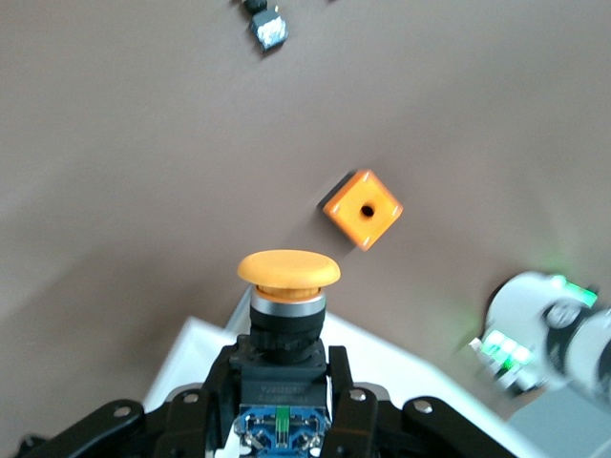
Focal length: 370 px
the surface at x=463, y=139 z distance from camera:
58 cm
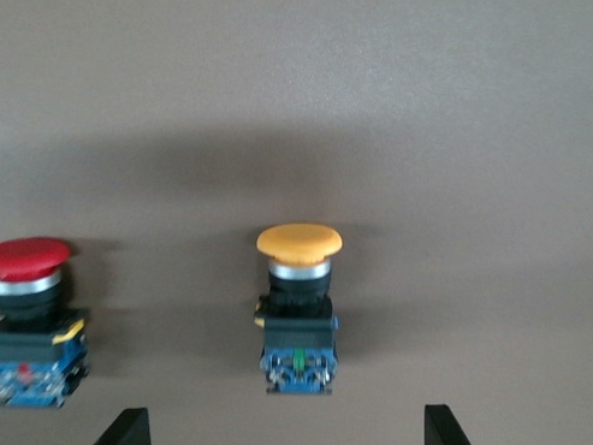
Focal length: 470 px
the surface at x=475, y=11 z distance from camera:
21 cm
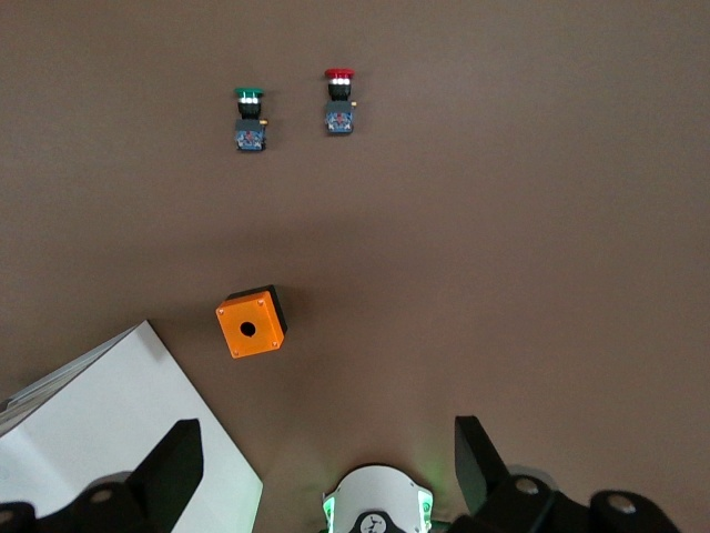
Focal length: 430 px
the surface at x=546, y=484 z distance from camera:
10 cm
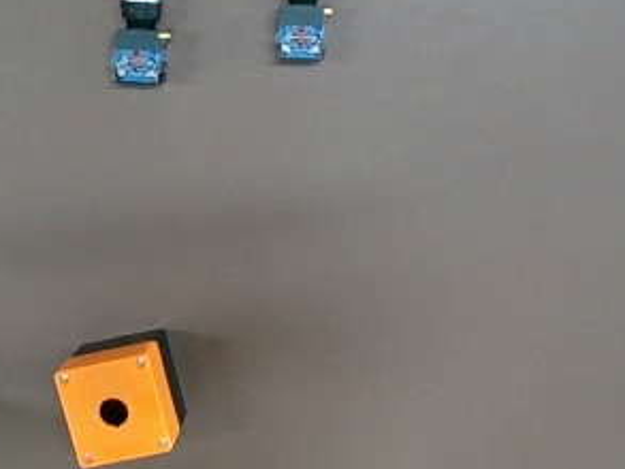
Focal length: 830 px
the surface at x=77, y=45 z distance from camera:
63 cm
